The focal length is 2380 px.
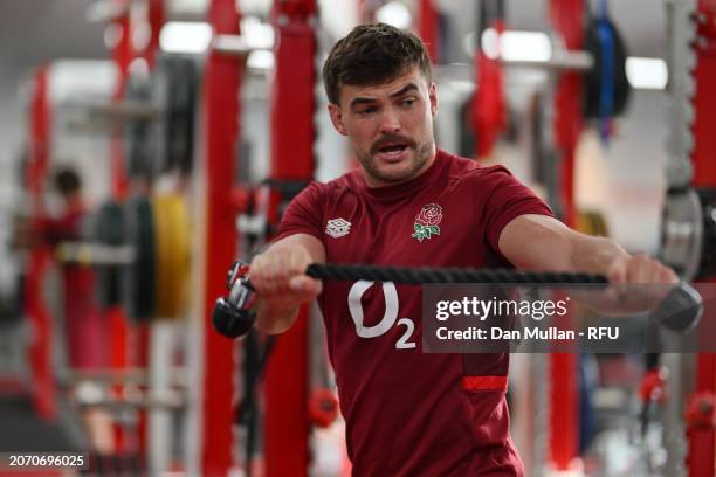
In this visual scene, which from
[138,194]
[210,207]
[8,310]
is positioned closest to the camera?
[210,207]

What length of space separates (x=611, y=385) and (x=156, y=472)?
25.8 feet

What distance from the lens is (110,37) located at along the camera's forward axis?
15.6 metres

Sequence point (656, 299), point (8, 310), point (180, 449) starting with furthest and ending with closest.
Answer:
1. point (8, 310)
2. point (180, 449)
3. point (656, 299)

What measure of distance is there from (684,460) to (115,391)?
309 inches

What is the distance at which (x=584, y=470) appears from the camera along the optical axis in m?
10.1

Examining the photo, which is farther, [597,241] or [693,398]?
[693,398]

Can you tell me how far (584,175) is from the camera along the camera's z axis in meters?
24.7

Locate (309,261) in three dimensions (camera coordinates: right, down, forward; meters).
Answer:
(-0.08, 0.04, 3.70)

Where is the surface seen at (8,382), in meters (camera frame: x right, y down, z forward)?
(-3.97, 1.64, 27.06)

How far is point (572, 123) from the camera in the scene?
9.01 m

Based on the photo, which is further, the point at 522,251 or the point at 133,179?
the point at 133,179

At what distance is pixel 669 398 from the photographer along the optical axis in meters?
5.95

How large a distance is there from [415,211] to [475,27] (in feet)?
17.6

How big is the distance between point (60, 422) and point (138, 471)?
26.1ft

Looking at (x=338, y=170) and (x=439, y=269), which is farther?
(x=338, y=170)

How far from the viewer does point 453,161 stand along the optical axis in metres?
4.11

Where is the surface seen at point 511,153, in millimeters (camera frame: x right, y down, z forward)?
(688, -379, 10648)

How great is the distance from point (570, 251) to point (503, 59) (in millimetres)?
5359

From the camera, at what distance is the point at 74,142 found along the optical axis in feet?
108

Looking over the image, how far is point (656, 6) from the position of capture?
1370 centimetres

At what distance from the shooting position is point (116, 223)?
39.3 feet

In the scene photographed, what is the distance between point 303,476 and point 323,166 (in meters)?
8.44
